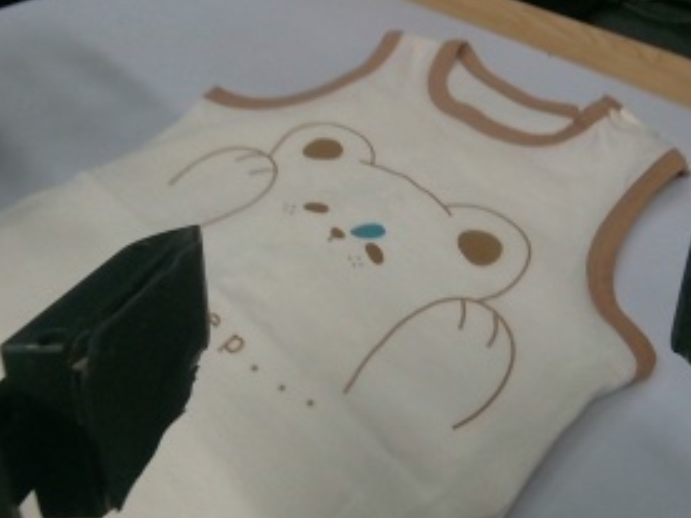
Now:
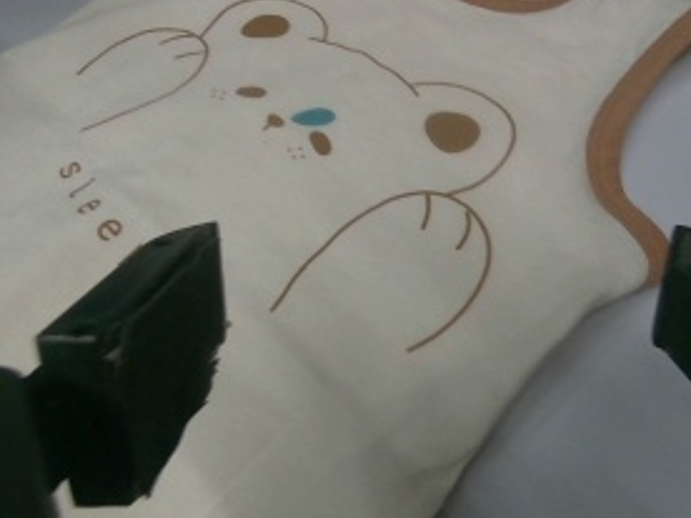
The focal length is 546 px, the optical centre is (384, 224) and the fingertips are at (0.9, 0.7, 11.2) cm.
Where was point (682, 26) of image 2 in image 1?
[659, 166]
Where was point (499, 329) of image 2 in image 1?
[523, 413]
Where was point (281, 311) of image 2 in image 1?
[352, 393]
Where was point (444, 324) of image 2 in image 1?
[480, 407]
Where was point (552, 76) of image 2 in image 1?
[558, 203]
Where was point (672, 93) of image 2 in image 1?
[653, 222]
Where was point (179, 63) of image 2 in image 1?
[253, 179]
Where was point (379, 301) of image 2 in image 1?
[428, 387]
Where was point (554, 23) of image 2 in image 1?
[558, 157]
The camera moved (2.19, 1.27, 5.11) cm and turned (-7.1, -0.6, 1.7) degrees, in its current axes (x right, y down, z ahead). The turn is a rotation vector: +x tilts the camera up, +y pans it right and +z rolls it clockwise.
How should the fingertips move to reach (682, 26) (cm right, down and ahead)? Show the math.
Match in image 1: (659, 166)
Lens distortion: small
Without the rotation = (659, 166) rotated by (7.1, 0.6, -1.7) degrees = (670, 87)
Shift in y = 87 - 26 = 61 px
Pixels from centre = 87 - 224 = -137 px
Depth = (focal length · move down - pixels from centre · move ahead) / shift = (546 · 1.27 - (-137) · 5.11) / 61 = (693.42 - (-700.07)) / 61 = 1393.49 / 61 = 22.8 cm
Right of the camera = (x - centre x) · depth / focal length = (682 - 384) · 22.8 / 546 = 12.4 cm
Down from the camera = (y - centre y) · depth / focal length = (26 - 224) · 22.8 / 546 = -8.3 cm
From the fingertips = (right, down, depth) - fingertips = (12.4, -8.3, 22.8) - (0.9, 0.7, 11.2) = (11.5, -9.0, 11.6) cm
Between the fingers? no
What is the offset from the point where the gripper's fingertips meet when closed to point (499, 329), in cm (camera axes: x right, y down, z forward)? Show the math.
Match in image 1: (523, 413)
Lens distortion: small
Without the rotation = (523, 413) rotated by (7.1, 0.6, -1.7) degrees = (529, 336)
Shift in x = 529 - 499 = 30 px
Pixels from centre = 529 - 384 = 145 px
Depth = (focal length · move right - pixels from centre · move ahead) / shift = (546 · 2.19 - 145 · 5.11) / 30 = (1195.74 - 740.95) / 30 = 454.79 / 30 = 15.2 cm
Right of the camera = (x - centre x) · depth / focal length = (499 - 384) · 15.2 / 546 = 3.2 cm
Down from the camera = (y - centre y) · depth / focal length = (329 - 224) · 15.2 / 546 = 2.9 cm
From the fingertips = (right, down, depth) - fingertips = (3.2, 2.9, 15.2) - (0.9, 0.7, 11.2) = (2.3, 2.2, 4.0) cm
Between the fingers? no
